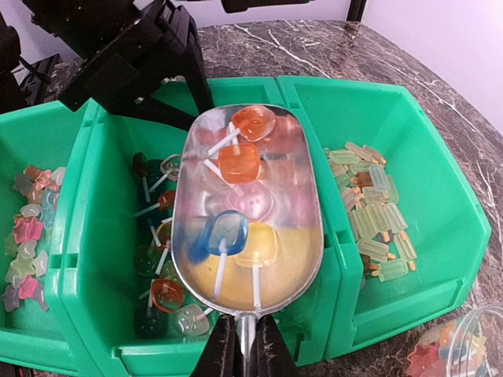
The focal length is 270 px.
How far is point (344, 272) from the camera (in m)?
0.11
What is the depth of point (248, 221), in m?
0.10
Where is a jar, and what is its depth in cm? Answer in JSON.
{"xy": [446, 359], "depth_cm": 11.8}
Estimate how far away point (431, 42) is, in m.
0.43
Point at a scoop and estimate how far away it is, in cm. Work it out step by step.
Position in the image: (280, 257)
Edges: (172, 240), (322, 240)
Apparent size = 322 - 172 = 150 px
True size ≈ 5.5 cm
Distance = focal length × true size / apparent size = 270 × 5.5 / 150 = 9.9 cm
